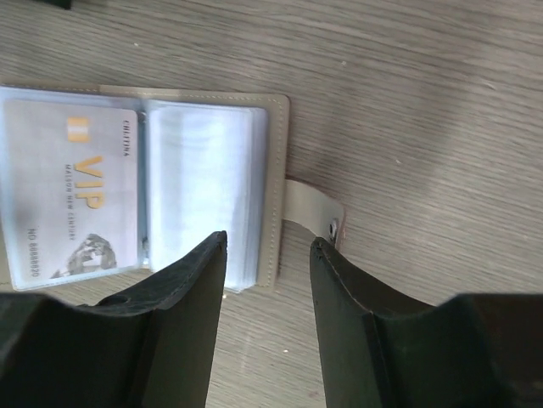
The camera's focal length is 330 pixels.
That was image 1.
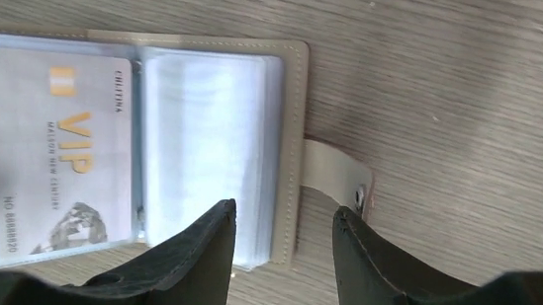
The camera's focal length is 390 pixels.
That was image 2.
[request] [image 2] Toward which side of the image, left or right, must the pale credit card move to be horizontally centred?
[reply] right
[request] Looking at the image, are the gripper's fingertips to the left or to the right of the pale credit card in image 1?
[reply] right
